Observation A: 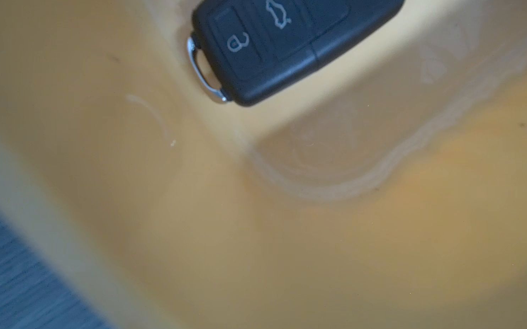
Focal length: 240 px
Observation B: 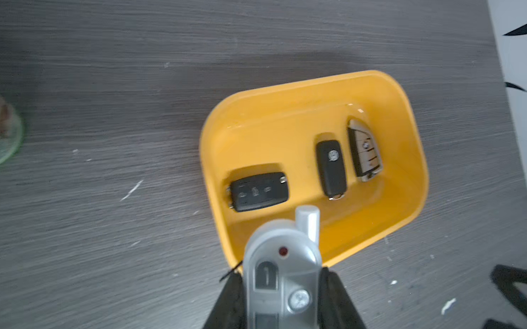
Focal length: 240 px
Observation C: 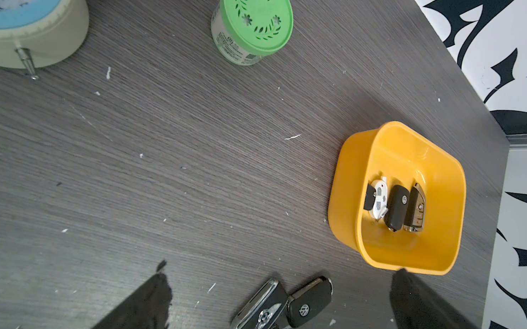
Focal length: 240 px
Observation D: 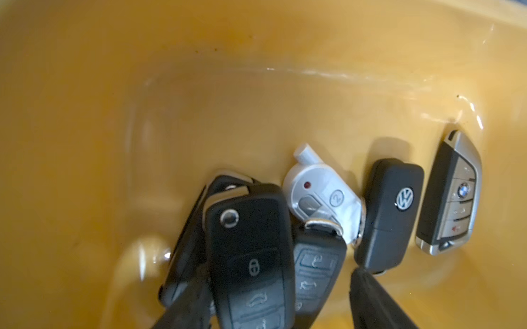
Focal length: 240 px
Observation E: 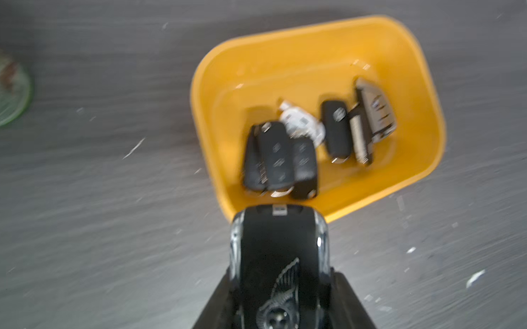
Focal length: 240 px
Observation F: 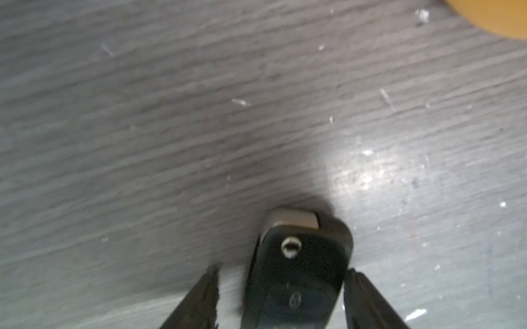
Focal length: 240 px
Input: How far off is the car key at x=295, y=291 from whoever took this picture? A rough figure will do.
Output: 0.08 metres
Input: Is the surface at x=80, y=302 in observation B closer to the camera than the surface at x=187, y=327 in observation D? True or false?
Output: false
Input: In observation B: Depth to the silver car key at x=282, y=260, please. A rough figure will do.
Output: 0.08 metres
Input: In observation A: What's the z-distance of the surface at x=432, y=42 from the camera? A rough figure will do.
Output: 0.08 metres
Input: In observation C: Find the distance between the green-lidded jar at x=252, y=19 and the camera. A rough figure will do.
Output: 0.20 metres
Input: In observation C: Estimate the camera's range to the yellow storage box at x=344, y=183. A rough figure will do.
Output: 0.28 metres
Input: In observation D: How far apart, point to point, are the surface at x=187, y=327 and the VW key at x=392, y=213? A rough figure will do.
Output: 0.11 metres
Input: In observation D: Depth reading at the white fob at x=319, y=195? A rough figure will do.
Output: 0.11 metres
